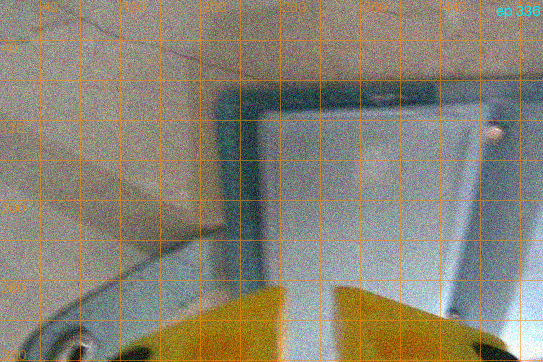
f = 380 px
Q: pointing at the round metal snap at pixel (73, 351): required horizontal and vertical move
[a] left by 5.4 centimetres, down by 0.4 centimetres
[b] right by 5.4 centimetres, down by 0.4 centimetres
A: a
